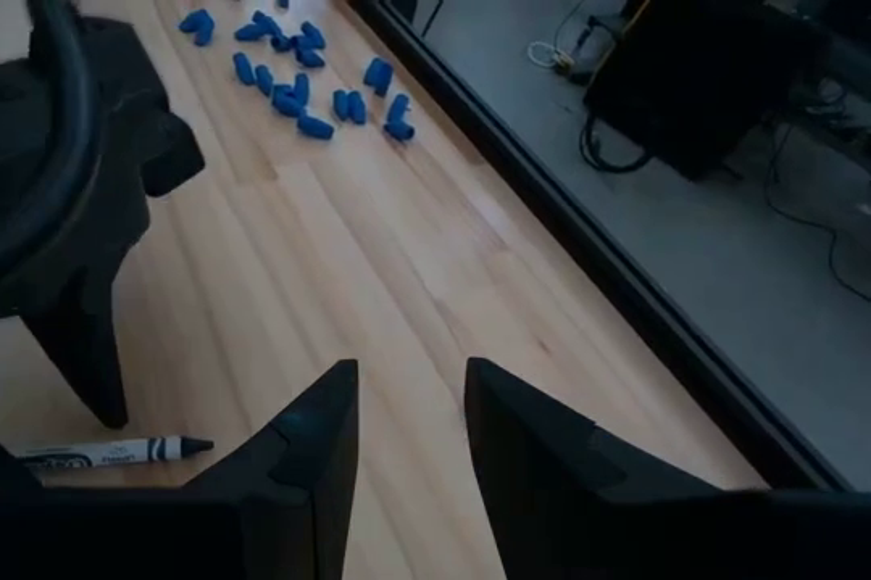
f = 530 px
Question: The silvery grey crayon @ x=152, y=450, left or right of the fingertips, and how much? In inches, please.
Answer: For the silvery grey crayon @ x=152, y=450: 3.6 inches to the left.

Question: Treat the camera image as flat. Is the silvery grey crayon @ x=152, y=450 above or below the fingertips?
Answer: The silvery grey crayon @ x=152, y=450 appears below the fingertips in the camera image.

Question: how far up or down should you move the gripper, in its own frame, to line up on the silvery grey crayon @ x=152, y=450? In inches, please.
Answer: The up/down offset of the silvery grey crayon @ x=152, y=450 from the tool axis, in gripper coordinates, is 2.8 inches down.

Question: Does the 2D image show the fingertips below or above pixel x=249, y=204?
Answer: In the 2D image, the fingertips are below pixel x=249, y=204.

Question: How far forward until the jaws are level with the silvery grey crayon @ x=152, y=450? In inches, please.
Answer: That'd be 2.8 inches.

